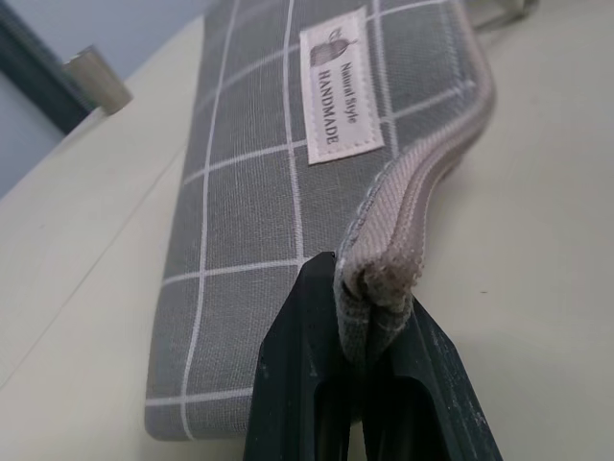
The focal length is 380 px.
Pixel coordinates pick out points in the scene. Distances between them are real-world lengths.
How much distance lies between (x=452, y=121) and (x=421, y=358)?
0.069m

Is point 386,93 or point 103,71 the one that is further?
point 103,71

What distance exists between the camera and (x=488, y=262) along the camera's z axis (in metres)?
0.112

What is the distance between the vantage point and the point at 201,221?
0.135 meters

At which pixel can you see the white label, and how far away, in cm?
(338, 91), 12.6 cm

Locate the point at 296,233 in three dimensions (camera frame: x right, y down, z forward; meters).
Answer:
(-0.003, 0.001, 0.115)

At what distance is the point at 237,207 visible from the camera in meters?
0.130

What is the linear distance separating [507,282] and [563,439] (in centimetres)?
4.0

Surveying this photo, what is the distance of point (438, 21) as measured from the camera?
0.391 ft

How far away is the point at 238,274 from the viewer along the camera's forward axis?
12.0 centimetres

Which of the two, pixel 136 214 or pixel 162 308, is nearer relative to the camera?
pixel 162 308

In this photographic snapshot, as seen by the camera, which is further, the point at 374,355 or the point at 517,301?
the point at 517,301

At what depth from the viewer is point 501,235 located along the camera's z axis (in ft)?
0.376

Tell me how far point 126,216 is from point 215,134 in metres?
0.155

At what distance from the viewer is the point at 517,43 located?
6.91 inches

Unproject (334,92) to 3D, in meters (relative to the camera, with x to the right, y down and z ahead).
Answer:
(0.009, -0.047, 0.127)

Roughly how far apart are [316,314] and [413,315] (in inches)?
0.68

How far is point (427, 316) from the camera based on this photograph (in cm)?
6.9
